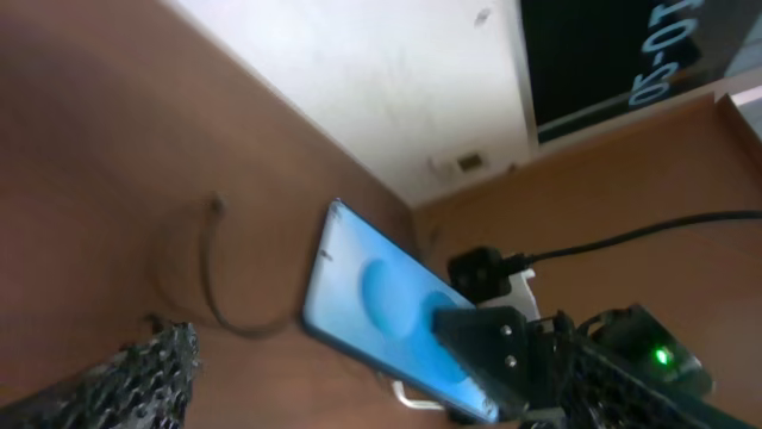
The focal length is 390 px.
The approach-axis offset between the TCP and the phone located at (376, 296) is 3.6 in.
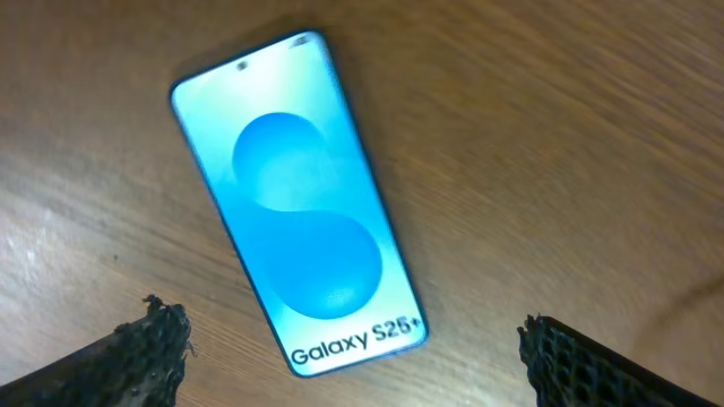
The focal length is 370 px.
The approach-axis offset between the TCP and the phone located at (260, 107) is 3.7 in.
